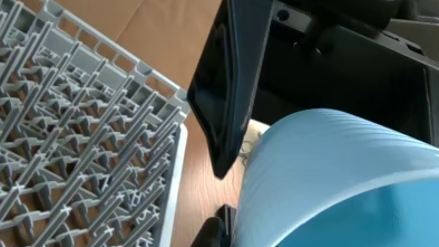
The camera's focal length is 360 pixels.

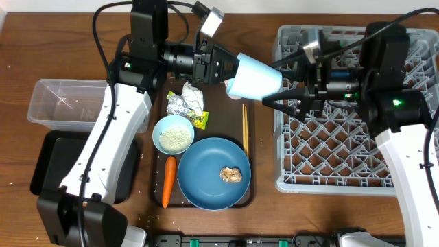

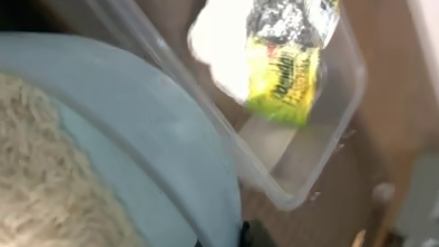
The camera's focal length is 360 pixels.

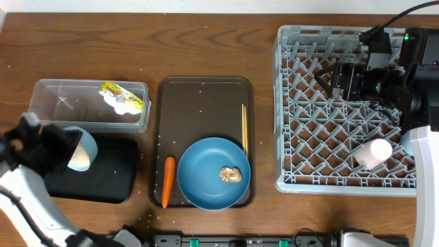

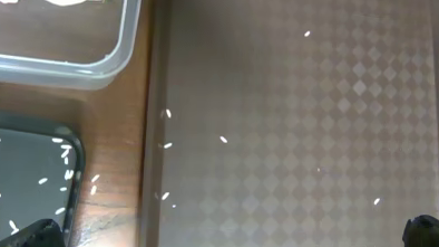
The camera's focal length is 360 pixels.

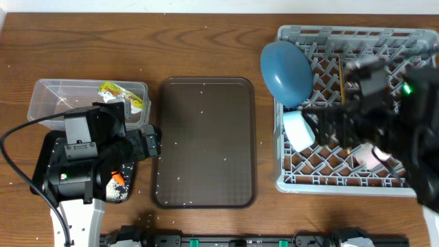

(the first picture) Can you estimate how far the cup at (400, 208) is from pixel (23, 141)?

0.520 m

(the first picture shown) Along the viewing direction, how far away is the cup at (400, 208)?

0.125 m

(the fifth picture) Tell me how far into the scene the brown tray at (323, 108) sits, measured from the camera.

0.326 m

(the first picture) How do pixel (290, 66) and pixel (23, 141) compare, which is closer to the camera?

pixel (290, 66)

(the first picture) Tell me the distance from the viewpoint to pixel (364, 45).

0.164 m

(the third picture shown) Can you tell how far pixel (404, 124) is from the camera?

0.586 m

